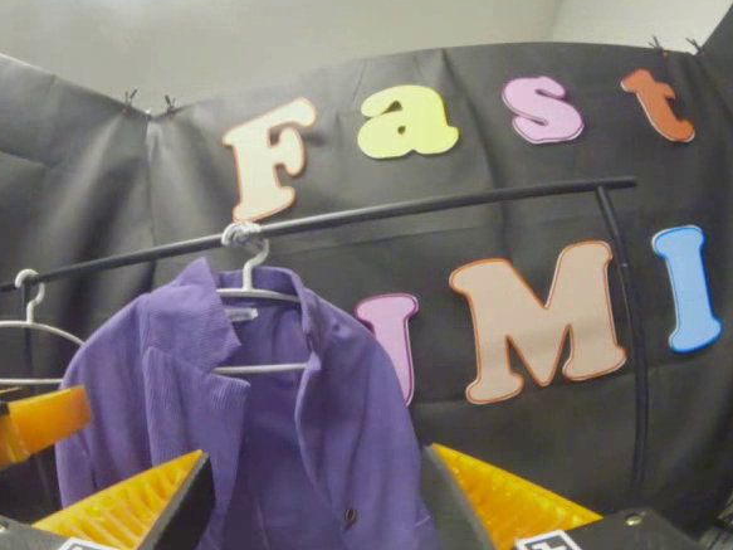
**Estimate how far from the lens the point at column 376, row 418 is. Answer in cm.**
About 49.3 centimeters.

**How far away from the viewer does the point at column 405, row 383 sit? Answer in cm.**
About 76.6 centimeters.

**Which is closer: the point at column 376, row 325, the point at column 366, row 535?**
The point at column 366, row 535.

